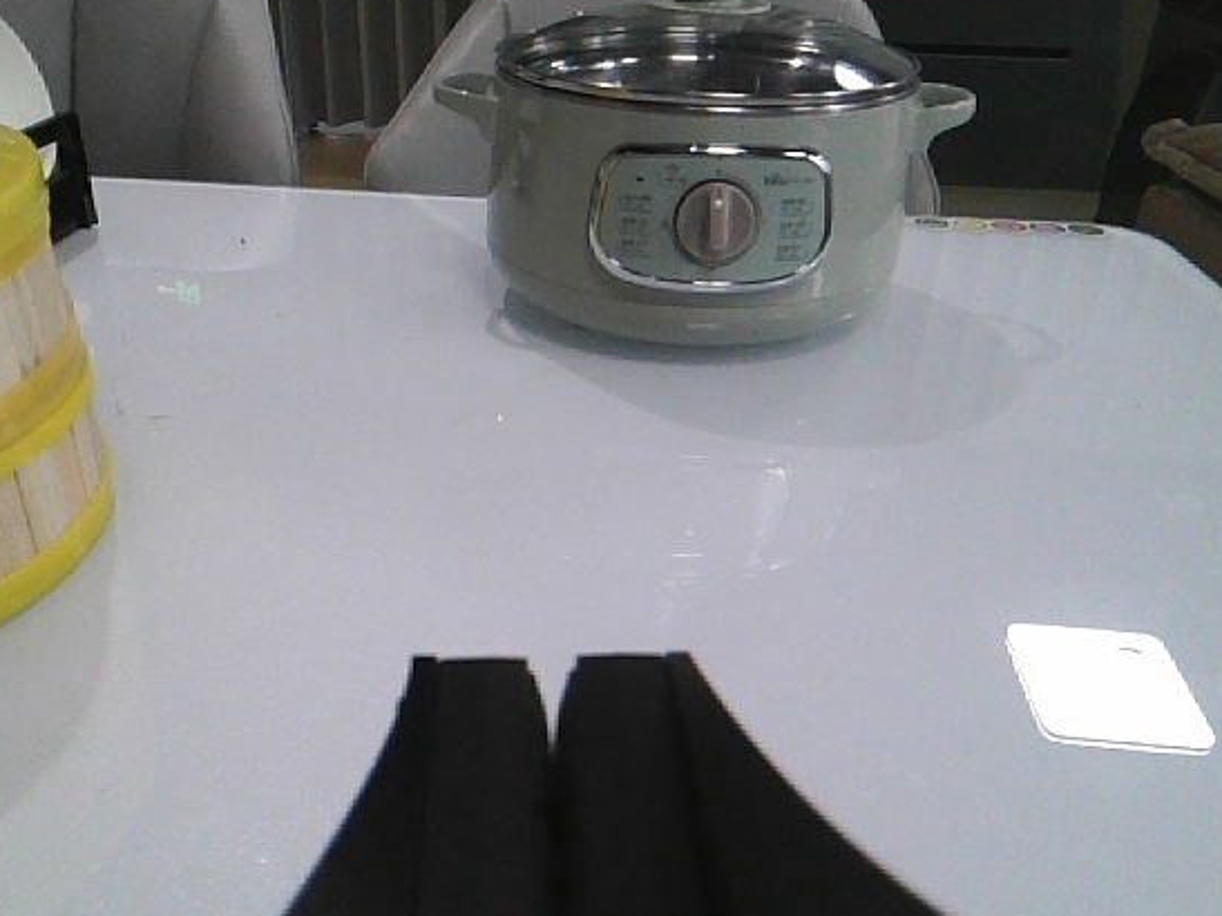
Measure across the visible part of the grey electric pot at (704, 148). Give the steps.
Real span ≈ 20.6 cm
Edge pixels: (574, 323), (771, 9)
Span in pixels = sqrt((771 - 574)^2 + (323 - 9)^2) = 371 px
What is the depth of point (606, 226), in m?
0.56
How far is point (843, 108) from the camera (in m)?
0.54
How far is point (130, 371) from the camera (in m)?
0.58
